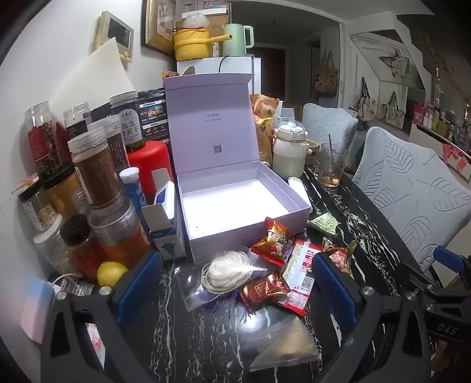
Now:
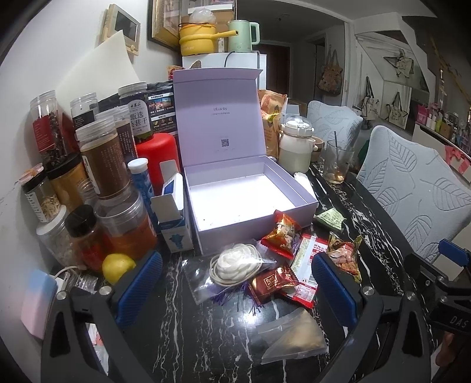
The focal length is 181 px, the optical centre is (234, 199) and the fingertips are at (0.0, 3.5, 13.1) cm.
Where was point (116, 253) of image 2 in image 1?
[110, 261]
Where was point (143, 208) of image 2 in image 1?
[135, 217]
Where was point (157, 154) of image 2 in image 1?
[148, 163]
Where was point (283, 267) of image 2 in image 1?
[275, 274]
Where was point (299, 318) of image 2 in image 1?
[290, 326]
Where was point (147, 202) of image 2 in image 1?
[140, 211]
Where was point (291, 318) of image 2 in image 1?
[283, 325]
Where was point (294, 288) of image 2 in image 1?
[286, 296]
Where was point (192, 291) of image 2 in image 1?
[184, 299]
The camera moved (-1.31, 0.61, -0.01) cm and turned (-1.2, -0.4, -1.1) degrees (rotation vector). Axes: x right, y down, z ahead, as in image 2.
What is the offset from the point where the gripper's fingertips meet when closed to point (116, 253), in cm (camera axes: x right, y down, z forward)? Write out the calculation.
In image 1: (110, 261)
Lens distortion: too large to triangulate
Estimated depth ≈ 22.1 cm
Right of the camera ≈ -17.8 cm
Down from the camera ≈ 8.2 cm
Offset = (right, down, depth) - fingertips = (-17.8, 8.2, 22.1) - (0.0, 3.5, 13.1) = (-17.8, 4.7, 9.0) cm
Between the fingers? no
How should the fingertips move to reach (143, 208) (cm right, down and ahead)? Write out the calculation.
In image 1: (135, 217)
Lens distortion: too large to triangulate
Estimated depth ≈ 24.4 cm
Right of the camera ≈ -13.5 cm
Down from the camera ≈ 1.3 cm
Offset = (right, down, depth) - fingertips = (-13.5, 1.3, 24.4) - (0.0, 3.5, 13.1) = (-13.5, -2.2, 11.3) cm
Between the fingers? no
